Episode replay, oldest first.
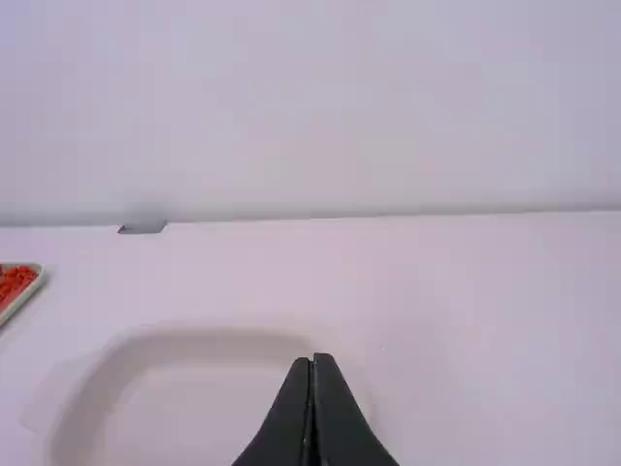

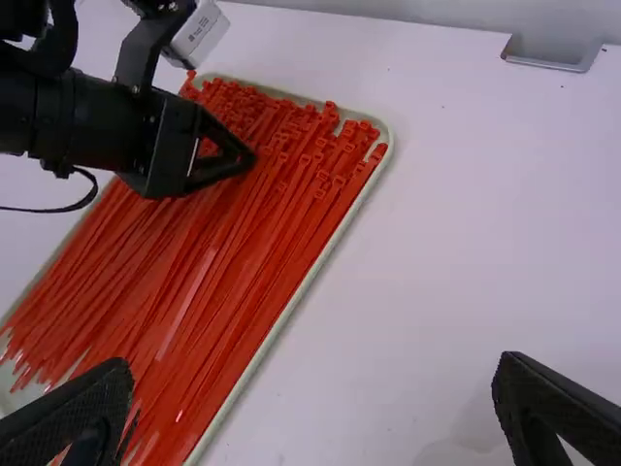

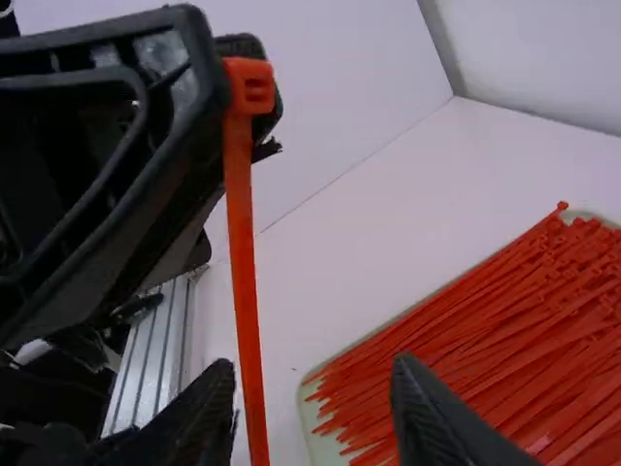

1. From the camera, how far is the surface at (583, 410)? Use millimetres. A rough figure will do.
about 274 mm
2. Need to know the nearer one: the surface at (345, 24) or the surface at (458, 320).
the surface at (458, 320)
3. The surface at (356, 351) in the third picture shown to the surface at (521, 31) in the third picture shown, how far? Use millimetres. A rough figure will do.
about 498 mm
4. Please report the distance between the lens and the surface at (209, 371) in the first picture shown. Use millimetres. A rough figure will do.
about 332 mm
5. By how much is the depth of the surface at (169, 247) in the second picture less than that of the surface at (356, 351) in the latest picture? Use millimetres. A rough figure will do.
98 mm
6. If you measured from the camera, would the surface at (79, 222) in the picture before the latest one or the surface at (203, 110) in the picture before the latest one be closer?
the surface at (203, 110) in the picture before the latest one
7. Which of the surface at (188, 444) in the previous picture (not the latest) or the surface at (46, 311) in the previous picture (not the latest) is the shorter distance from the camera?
the surface at (188, 444) in the previous picture (not the latest)
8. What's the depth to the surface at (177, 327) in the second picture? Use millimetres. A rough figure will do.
about 297 mm
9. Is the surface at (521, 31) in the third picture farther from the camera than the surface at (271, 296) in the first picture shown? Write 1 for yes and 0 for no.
1
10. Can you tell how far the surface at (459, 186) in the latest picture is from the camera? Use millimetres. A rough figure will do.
about 553 mm
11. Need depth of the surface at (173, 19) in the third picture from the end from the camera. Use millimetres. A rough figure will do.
about 466 mm
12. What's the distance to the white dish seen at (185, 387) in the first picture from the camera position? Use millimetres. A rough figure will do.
about 318 mm
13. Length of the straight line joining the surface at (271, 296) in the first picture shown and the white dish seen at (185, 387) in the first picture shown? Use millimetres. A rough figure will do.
about 136 mm
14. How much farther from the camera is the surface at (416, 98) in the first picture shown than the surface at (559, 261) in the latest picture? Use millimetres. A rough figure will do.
149 mm
